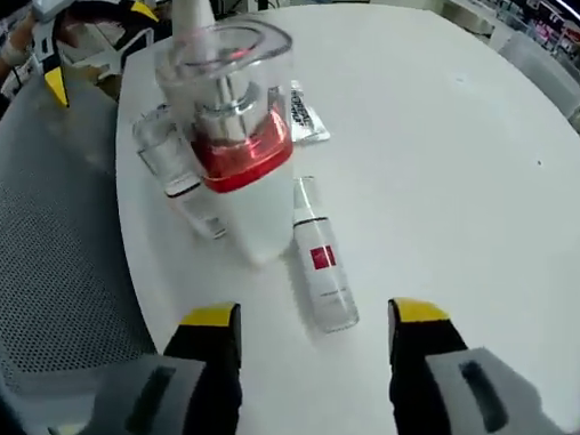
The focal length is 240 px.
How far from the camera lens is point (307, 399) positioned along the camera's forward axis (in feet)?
0.474

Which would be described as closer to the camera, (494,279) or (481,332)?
(481,332)

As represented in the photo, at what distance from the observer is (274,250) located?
16.7cm

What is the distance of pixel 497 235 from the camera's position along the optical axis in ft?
0.631

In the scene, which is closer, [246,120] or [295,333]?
[246,120]

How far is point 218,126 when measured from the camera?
69mm

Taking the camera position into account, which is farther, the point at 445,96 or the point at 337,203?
the point at 445,96

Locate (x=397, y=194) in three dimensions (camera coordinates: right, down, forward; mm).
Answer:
(105, -21, 217)

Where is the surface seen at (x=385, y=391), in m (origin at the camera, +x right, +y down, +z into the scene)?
(0.069, 0.140, 0.143)

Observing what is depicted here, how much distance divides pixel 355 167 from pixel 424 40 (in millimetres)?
496

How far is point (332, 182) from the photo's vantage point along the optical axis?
0.224 meters

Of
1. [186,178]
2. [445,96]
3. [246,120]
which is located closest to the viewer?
[246,120]

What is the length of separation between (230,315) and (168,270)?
12.1cm

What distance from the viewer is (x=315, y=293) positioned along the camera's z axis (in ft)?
0.514

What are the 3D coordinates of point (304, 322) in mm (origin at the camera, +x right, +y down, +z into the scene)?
(9, 80, 171)

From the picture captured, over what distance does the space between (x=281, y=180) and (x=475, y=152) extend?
296mm

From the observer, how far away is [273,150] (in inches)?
3.23

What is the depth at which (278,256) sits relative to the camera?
19.3 cm

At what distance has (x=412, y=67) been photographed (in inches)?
12.95

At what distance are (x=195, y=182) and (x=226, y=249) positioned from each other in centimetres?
8.4

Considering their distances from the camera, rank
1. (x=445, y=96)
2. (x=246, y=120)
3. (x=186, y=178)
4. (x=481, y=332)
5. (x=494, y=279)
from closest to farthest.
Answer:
(x=246, y=120)
(x=186, y=178)
(x=481, y=332)
(x=494, y=279)
(x=445, y=96)

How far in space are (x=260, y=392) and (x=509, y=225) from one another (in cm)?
31.0

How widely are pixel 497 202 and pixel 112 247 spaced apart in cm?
43.6
